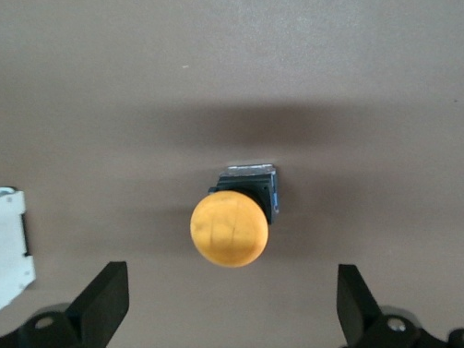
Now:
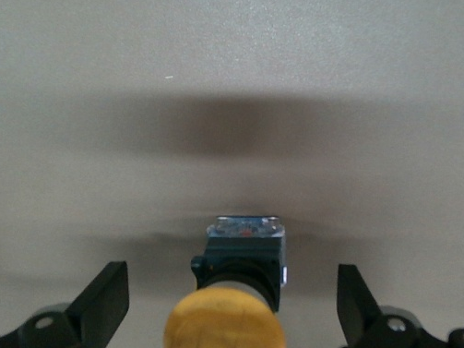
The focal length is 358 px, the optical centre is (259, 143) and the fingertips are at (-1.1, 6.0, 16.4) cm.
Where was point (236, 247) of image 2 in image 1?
[239, 181]
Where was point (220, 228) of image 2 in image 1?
[229, 173]
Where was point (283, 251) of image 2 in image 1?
[273, 182]
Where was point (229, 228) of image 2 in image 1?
[235, 172]
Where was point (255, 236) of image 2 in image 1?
[253, 174]
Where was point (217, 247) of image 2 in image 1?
[226, 181]
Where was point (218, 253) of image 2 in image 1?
[226, 184]
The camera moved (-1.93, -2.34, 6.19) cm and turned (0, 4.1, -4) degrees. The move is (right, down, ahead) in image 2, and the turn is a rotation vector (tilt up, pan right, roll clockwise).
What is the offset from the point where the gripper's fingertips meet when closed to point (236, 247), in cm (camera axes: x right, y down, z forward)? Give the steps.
Same point in image 1: (239, 181)
Lens distortion: small
Corrected for the turn = (239, 181) rotated by (0, -4.1, 4) degrees = (211, 179)
Parallax in y = 179 - 247 = -68 px
Pixels from centre = 179 - 143 = 36 px
Depth = (focal length · move down - pixels from centre · move ahead) / parallax = (358 · (-2.34) - 36 · 6.19) / (-68) = (-837.72 - 222.84) / (-68) = -1060.56 / (-68) = 15.6 cm
Right of the camera = (x - centre x) · depth / focal length = (236 - 259) · 15.6 / 358 = -1.0 cm
Down from the camera = (y - centre y) · depth / focal length = (247 - 143) · 15.6 / 358 = 4.5 cm
From the fingertips = (right, down, depth) - fingertips = (-1.0, 4.5, 15.6) - (-1.1, 6.0, 16.4) = (0.1, -1.5, -0.8) cm
Between the fingers? maybe
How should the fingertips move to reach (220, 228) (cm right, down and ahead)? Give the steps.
Same point in image 1: (229, 173)
Lens distortion: small
Corrected for the turn = (229, 173) rotated by (0, -4.1, 4) degrees = (201, 170)
Parallax in y = 170 - 228 = -58 px
Pixels from centre = 170 - 143 = 27 px
Depth = (focal length · move down - pixels from centre · move ahead) / parallax = (358 · (-2.34) - 27 · 6.19) / (-58) = (-837.72 - 167.13) / (-58) = -1004.85 / (-58) = 17.3 cm
Right of the camera = (x - centre x) · depth / focal length = (220 - 259) · 17.3 / 358 = -1.9 cm
Down from the camera = (y - centre y) · depth / focal length = (228 - 143) · 17.3 / 358 = 4.1 cm
From the fingertips = (right, down, depth) - fingertips = (-1.9, 4.1, 17.3) - (-1.1, 6.0, 16.4) = (-0.8, -1.9, 0.9) cm
Between the fingers? maybe
